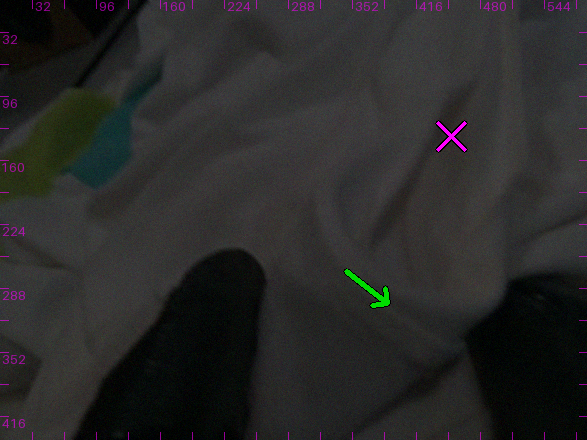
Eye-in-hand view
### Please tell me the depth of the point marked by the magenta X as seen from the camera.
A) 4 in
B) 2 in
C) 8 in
A)

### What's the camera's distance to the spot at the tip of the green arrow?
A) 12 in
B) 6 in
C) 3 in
C)

